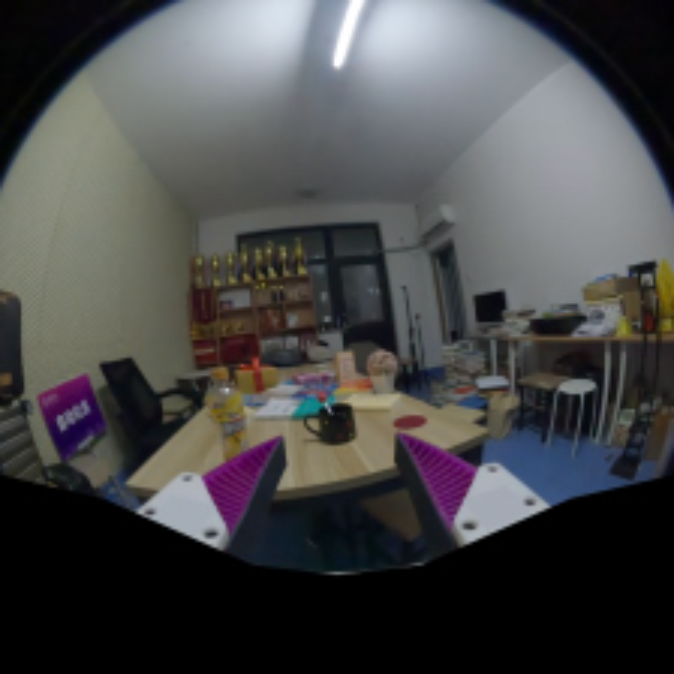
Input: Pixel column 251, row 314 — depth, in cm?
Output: 361.4 centimeters
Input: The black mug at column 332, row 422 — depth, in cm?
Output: 57.6 centimeters
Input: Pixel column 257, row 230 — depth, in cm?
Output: 376.4 centimeters
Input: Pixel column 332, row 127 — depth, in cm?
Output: 206.9 centimeters
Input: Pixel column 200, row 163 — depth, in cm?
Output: 214.8 centimeters
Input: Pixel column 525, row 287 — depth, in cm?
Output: 211.2 centimeters
